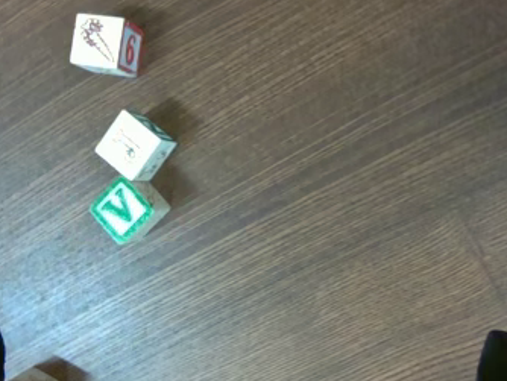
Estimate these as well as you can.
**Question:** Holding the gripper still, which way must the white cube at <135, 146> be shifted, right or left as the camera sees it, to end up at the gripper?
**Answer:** right

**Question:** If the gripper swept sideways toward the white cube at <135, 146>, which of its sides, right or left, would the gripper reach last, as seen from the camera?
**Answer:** left

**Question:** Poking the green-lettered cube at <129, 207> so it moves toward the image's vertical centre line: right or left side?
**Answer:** left

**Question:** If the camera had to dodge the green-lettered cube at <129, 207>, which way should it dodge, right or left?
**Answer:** right

